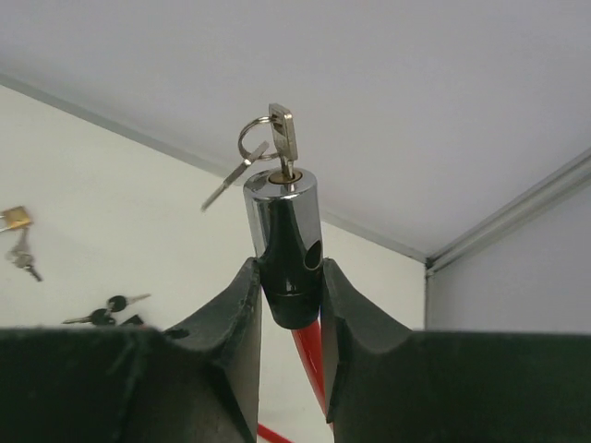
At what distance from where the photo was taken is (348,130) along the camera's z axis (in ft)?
1.805

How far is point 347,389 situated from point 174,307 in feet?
1.577

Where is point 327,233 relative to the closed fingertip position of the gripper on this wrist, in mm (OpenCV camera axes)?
(58, 1, 525)

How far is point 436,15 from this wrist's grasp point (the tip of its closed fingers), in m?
0.391

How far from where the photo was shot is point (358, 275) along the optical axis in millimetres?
649

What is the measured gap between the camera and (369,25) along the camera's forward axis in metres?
0.426

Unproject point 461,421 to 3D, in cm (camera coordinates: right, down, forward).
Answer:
(1.4, 1.7, 3.1)

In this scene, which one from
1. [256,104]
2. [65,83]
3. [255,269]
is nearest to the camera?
[255,269]

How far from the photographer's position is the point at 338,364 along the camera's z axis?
81 millimetres

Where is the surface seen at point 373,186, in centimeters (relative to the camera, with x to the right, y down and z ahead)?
(13.4, -6.5, 63.1)

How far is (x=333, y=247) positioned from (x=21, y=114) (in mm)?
568

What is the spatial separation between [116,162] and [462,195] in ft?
1.900

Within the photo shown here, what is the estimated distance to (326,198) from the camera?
681mm

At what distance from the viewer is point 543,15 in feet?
1.248

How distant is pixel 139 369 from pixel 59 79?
0.724 meters

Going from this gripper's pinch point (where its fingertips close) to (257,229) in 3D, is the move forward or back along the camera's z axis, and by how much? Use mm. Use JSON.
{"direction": "back", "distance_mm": 27}

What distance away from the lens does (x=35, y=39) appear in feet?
1.786

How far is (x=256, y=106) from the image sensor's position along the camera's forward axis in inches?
21.81

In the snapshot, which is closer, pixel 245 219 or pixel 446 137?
pixel 446 137

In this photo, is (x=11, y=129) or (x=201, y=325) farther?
(x=11, y=129)

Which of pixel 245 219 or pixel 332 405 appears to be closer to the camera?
pixel 332 405

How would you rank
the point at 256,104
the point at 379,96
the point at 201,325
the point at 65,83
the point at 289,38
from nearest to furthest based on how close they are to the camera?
the point at 201,325 < the point at 289,38 < the point at 379,96 < the point at 256,104 < the point at 65,83

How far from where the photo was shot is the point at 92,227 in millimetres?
525

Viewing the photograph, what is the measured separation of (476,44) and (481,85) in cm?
5.4

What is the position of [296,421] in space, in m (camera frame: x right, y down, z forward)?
(0.000, 0.268, 0.486)

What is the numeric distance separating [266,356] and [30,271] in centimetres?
33.4

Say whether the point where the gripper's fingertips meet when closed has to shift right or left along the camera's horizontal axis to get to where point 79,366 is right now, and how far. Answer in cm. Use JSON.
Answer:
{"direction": "left", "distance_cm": 1.9}
